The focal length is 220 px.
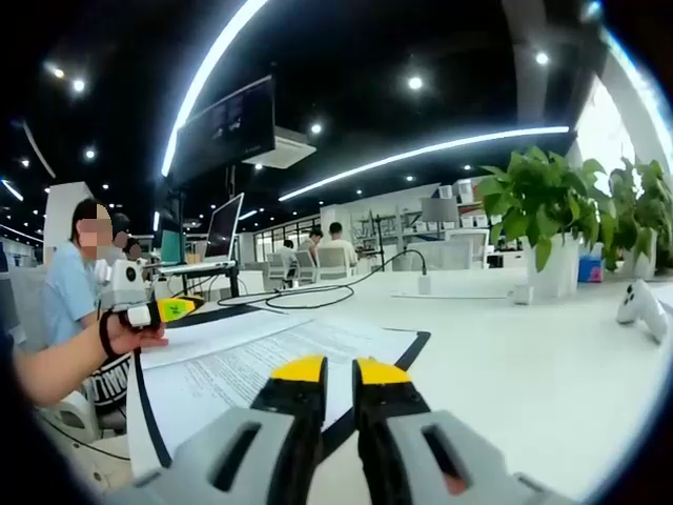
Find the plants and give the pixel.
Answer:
(542, 210)

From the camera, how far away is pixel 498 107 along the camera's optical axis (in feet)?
7.014

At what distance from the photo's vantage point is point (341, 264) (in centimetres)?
304.2

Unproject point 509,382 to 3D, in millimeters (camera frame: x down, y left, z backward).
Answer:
(111, -146, -125)

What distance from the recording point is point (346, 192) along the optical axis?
6.034m

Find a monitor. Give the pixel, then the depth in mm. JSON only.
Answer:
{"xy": [224, 229], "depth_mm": 758}

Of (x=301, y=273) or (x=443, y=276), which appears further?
(x=301, y=273)

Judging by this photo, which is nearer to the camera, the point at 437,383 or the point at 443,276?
the point at 437,383

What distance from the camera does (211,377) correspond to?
170mm

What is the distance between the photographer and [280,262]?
4524 mm

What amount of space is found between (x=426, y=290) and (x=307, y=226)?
5680mm

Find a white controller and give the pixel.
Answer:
(641, 305)

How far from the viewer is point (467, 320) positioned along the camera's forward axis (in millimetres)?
303

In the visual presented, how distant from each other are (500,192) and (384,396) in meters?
0.408

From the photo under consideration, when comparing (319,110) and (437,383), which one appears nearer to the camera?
(437,383)

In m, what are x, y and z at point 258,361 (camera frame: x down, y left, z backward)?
(0.121, 0.094, -0.217)

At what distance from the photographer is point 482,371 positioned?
0.157 m

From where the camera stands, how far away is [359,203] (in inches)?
246.51

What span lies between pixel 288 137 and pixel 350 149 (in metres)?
1.478

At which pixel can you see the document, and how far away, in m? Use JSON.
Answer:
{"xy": [242, 368], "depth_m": 0.196}

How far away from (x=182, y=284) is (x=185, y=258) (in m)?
0.299
